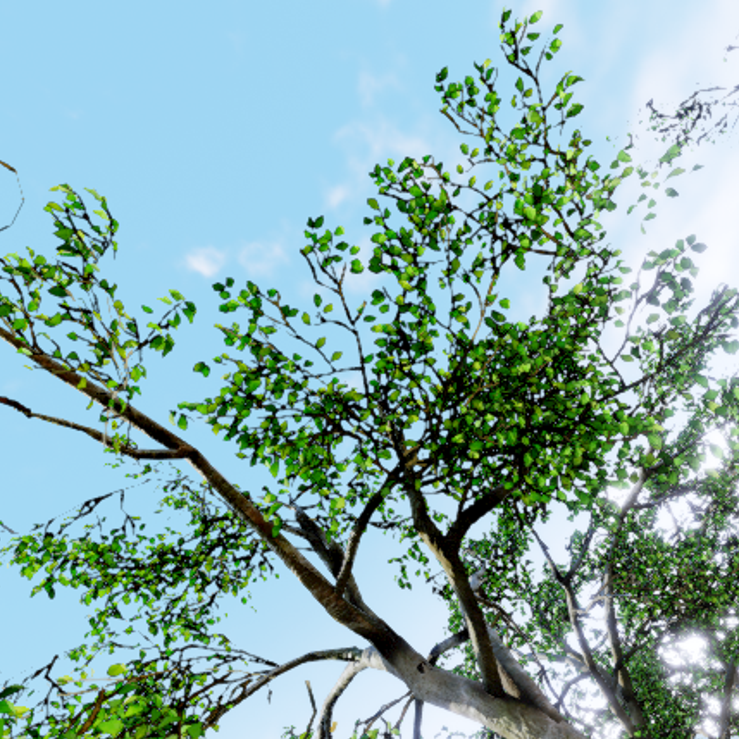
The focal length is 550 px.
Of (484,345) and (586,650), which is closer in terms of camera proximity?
(484,345)

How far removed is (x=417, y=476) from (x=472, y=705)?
90.8 inches

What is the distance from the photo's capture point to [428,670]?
5.92m

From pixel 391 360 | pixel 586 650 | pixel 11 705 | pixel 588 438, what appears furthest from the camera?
pixel 586 650

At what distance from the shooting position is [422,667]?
5.96 m

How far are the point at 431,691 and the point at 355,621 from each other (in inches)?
46.3

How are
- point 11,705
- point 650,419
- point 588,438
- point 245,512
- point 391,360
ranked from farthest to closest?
point 245,512 > point 391,360 > point 588,438 > point 650,419 > point 11,705

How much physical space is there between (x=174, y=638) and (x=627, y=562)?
44.4 ft

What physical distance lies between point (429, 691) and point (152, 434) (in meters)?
4.19

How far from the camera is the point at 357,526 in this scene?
653 centimetres

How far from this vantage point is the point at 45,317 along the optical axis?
4.67 m

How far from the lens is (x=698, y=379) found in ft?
16.1

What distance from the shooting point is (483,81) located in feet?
19.0

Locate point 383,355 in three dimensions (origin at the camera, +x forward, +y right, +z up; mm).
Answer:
(5585, 153, 139)

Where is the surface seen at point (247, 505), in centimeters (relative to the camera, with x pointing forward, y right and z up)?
(677, -147, -165)

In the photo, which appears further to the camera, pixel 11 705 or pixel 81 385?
pixel 81 385

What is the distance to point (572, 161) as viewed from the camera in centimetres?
543

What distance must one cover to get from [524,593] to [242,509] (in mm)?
10535

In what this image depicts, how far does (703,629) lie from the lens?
13550mm

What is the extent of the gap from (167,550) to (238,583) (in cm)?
157

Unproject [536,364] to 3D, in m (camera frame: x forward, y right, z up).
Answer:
(4.86, 1.51, 0.05)

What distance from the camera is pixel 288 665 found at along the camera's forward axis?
8183mm
